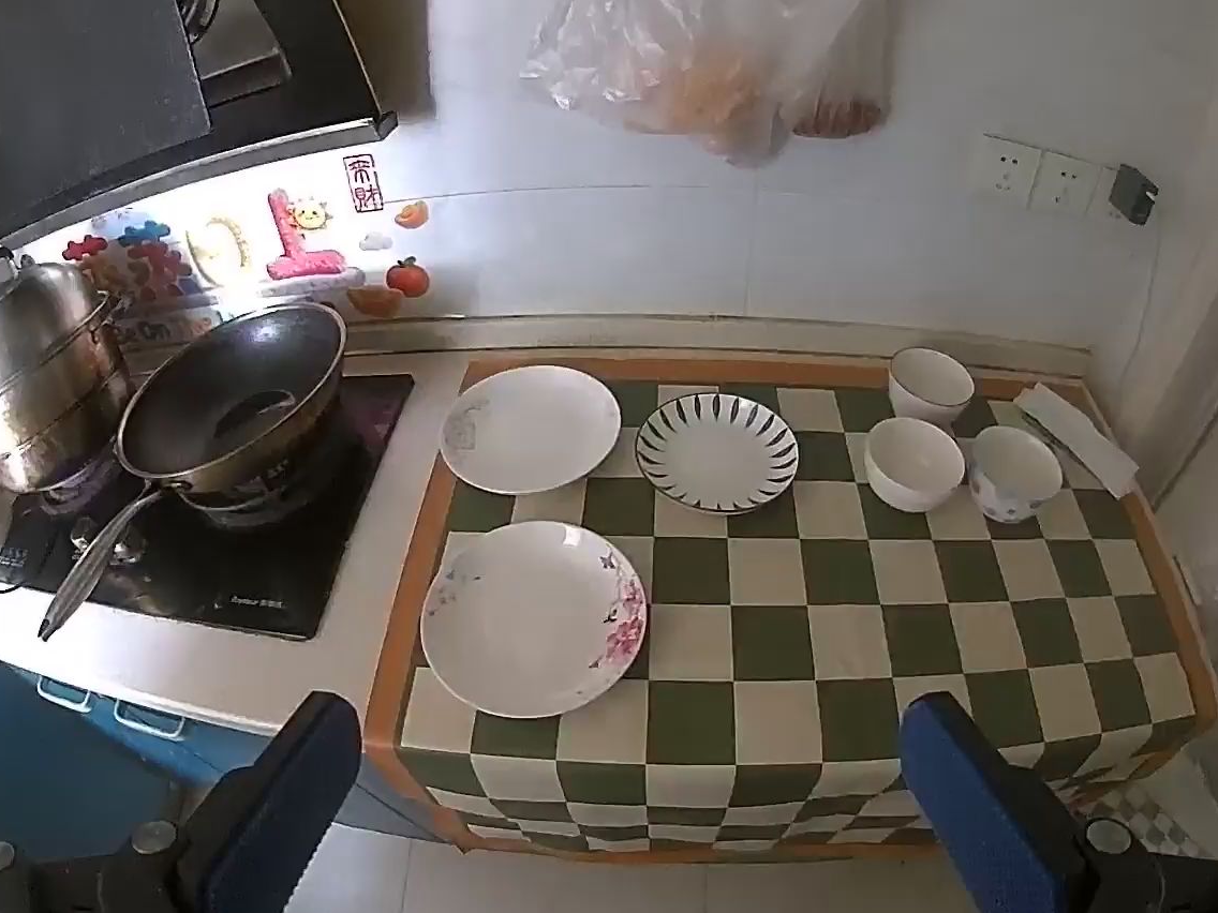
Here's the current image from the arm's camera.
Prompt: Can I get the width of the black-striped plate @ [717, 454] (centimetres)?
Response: 18.6 cm

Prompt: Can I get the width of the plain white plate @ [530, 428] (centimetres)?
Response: 21.2 cm

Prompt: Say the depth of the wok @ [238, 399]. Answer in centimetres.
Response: 75.0 cm

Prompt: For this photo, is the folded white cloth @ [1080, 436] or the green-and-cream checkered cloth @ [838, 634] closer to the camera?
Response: the green-and-cream checkered cloth

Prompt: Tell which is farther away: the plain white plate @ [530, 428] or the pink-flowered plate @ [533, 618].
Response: the plain white plate

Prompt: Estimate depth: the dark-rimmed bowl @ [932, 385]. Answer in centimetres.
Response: 78.7 cm

